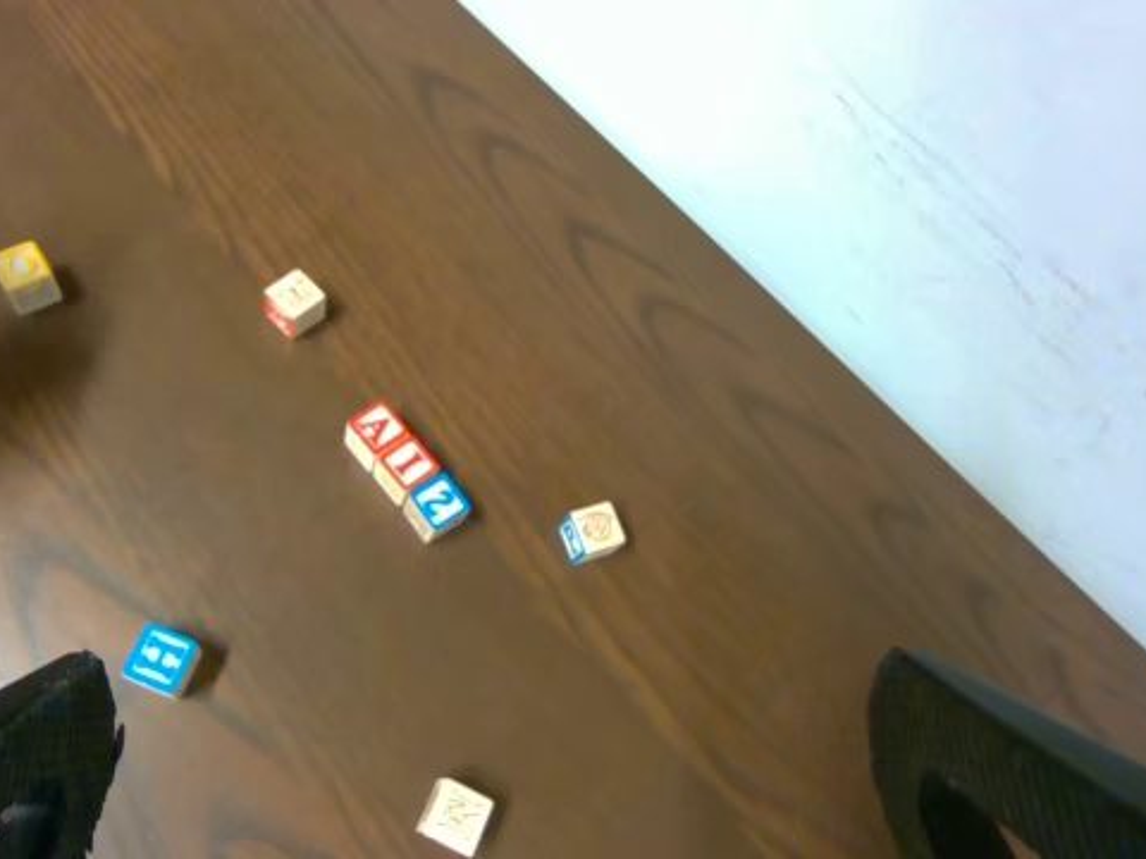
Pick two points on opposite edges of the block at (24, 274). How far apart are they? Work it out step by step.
True size ~ 3.8 cm
Edge pixels: (12, 250), (40, 305)
Size in pixels = sqrt((40 - 12)**2 + (305 - 250)**2) = 62 px
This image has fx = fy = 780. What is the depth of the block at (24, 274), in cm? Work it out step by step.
Distance from the camera = focal length * true size / size in pixels = 780 * 3.8 / 62 = 47.8 cm
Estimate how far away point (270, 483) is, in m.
0.506
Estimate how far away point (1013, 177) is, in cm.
51.7
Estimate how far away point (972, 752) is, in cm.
7.2
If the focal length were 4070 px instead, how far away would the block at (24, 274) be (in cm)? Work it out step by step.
Distance from the camera = focal length * true size / size in pixels = 4070 * 3.8 / 62 = 249.5 cm
